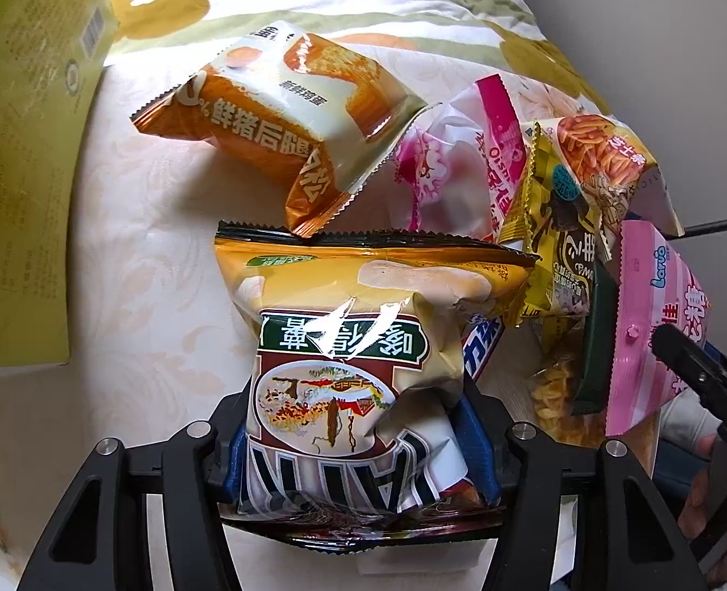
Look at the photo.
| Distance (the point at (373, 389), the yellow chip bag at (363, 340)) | 0.012 m |
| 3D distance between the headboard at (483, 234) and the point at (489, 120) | can't see any headboard |
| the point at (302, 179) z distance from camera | 0.125 m |
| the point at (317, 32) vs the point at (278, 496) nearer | the point at (278, 496) |
